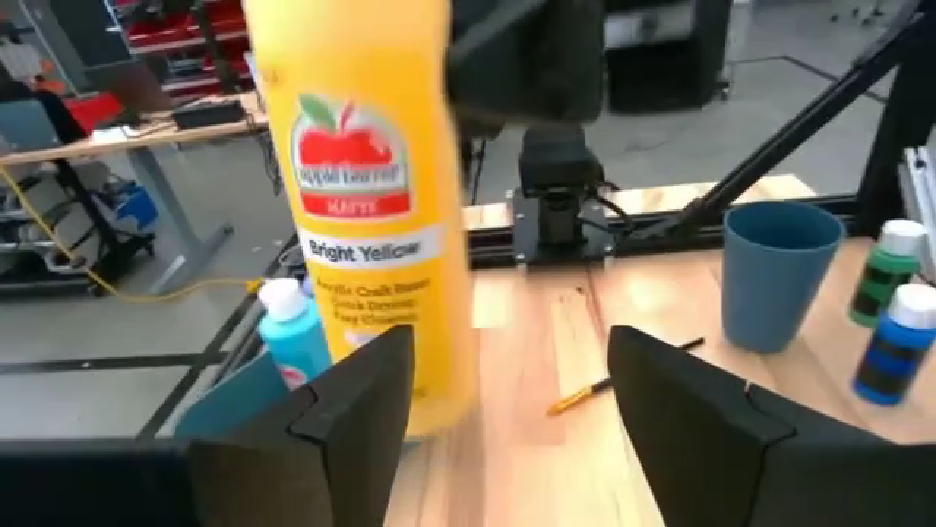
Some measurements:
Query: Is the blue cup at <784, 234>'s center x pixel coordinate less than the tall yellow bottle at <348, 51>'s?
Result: no
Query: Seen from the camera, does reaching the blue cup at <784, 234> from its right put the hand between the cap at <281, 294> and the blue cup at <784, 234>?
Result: no
